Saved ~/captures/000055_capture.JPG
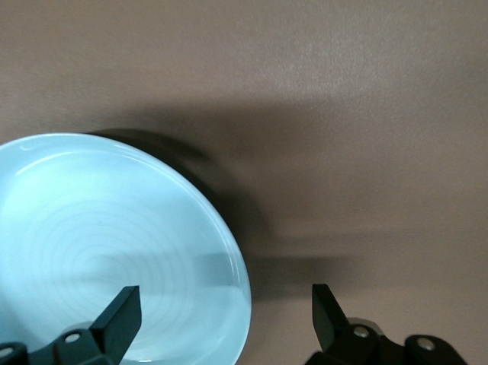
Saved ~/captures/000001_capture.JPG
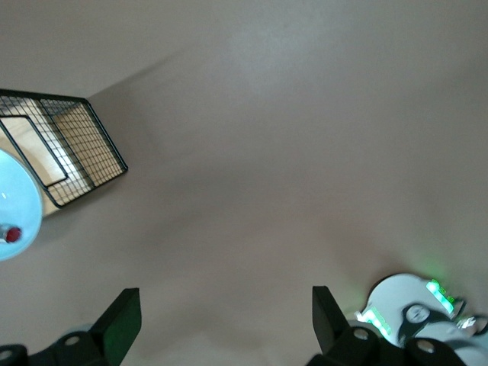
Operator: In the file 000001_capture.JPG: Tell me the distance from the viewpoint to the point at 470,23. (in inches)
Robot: About 21.6 inches
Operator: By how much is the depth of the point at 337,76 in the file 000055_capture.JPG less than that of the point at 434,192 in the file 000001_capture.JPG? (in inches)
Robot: 19.1 inches
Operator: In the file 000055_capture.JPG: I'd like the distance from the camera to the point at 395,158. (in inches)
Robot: About 6.0 inches
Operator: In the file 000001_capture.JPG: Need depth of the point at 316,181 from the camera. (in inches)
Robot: About 24.4 inches
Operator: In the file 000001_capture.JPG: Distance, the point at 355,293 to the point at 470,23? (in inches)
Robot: About 23.6 inches
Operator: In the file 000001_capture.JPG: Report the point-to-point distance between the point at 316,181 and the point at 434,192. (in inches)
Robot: About 10.2 inches
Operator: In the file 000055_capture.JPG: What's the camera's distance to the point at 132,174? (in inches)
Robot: About 6.4 inches
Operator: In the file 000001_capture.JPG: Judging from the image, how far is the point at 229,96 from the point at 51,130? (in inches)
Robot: About 12.1 inches
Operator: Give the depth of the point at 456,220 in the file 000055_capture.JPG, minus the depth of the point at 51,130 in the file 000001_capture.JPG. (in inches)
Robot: -10.5 inches
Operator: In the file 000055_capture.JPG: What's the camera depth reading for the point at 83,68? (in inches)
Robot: About 6.1 inches
